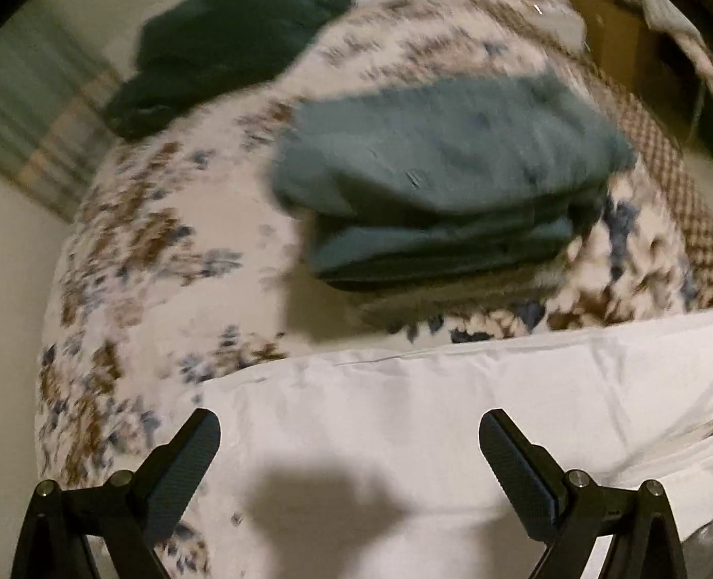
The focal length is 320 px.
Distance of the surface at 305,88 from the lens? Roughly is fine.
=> About 28 inches.
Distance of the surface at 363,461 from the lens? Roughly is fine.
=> About 13 inches.
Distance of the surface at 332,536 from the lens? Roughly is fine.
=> About 12 inches.
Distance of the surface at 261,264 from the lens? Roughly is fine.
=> About 19 inches.
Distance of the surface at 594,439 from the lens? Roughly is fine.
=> About 10 inches.
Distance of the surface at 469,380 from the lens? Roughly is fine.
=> About 13 inches.
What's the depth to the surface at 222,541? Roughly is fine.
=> About 13 inches.
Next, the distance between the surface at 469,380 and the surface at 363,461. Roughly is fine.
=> About 6 inches.
